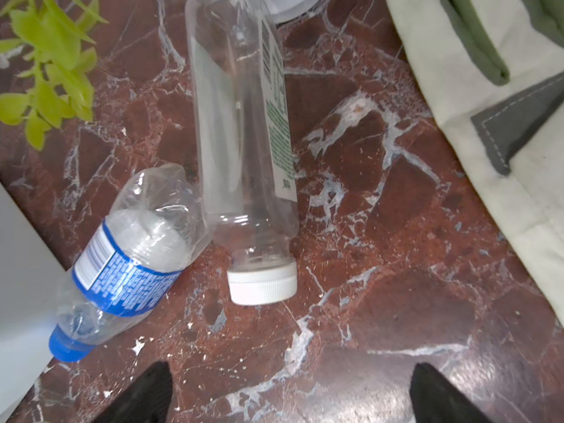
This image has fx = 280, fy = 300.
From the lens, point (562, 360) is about 6.0 in away.
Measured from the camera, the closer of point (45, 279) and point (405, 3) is point (405, 3).
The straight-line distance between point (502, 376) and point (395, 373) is 2.3 in.
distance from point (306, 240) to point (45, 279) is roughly 8.4 in
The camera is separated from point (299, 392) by 7.6 in.
